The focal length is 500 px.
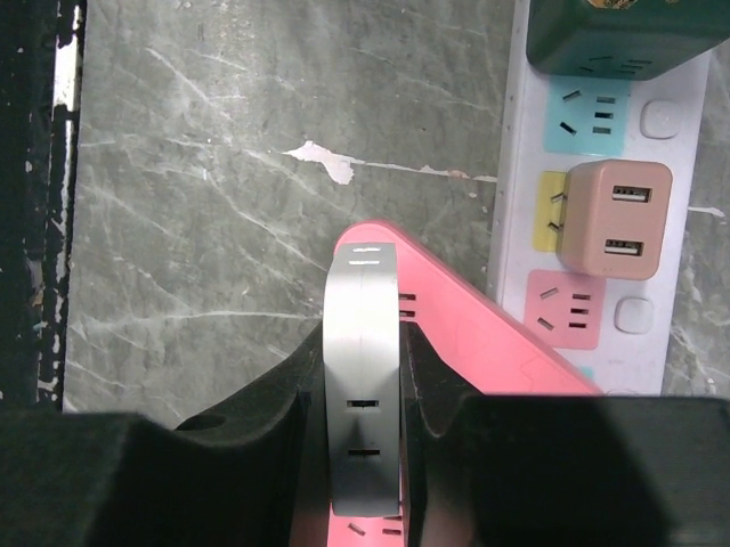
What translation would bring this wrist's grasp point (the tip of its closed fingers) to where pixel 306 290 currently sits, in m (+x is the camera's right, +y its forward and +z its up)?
(-0.031, 0.099, 0.010)

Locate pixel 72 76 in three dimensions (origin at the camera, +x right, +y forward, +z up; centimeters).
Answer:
(-14.0, 24.3, 9.4)

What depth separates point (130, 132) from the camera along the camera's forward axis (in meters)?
0.245

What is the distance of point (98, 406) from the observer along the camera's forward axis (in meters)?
0.263

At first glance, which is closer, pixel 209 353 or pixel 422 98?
pixel 422 98

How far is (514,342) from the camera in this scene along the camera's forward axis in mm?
186

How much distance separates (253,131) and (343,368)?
16.7 cm

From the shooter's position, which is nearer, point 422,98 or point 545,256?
point 545,256

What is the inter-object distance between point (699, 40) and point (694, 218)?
0.111 metres

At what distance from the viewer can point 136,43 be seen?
239 millimetres

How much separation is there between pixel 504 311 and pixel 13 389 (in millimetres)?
251

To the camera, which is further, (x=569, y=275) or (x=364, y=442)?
(x=569, y=275)

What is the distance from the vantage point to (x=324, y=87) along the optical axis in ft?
0.774

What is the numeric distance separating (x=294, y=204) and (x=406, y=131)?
0.064m

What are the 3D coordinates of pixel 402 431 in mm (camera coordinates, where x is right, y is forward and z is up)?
(9, 113, -36)

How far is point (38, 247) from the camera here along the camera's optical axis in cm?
25.4

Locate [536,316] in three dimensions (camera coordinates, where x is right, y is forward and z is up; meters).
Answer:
(0.075, 0.212, -0.019)

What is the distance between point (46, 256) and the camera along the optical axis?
25.4 cm

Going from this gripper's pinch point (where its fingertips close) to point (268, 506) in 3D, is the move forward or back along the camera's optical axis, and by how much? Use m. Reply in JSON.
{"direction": "back", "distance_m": 0.080}

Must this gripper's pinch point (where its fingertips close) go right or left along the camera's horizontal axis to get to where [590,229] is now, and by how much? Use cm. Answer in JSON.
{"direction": "right", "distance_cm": 7.4}

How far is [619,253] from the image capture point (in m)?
0.163

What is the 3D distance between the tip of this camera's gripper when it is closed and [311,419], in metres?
0.050

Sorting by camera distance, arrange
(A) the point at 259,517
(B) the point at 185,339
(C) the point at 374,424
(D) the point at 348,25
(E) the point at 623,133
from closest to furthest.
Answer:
(A) the point at 259,517 → (C) the point at 374,424 → (E) the point at 623,133 → (D) the point at 348,25 → (B) the point at 185,339

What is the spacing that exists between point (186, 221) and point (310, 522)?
181 mm

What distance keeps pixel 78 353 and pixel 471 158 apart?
22.2cm

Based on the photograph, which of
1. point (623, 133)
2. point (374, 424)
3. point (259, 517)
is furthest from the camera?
point (623, 133)

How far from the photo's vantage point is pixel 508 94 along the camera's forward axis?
0.220 meters
